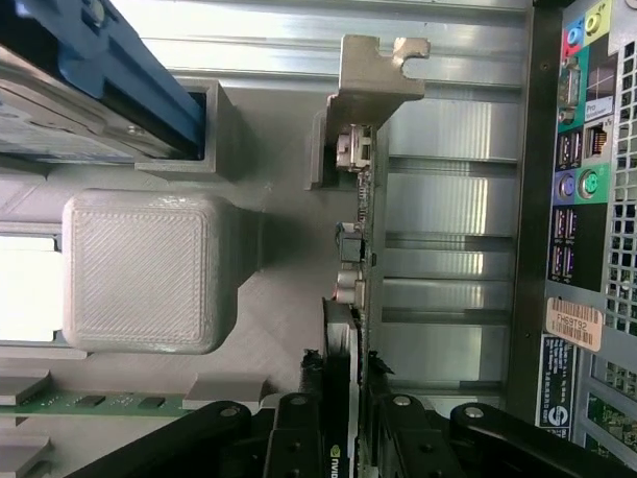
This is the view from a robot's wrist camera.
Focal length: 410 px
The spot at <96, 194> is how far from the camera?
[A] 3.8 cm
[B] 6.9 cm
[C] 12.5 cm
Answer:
B
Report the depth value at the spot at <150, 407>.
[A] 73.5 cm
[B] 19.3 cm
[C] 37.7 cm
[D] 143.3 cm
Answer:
B
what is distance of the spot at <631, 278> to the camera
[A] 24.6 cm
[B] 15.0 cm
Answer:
B
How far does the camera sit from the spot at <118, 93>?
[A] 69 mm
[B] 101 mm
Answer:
B
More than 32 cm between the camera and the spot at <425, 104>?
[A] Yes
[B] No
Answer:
B
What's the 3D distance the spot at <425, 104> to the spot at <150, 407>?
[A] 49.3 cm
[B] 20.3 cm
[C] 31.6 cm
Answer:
B
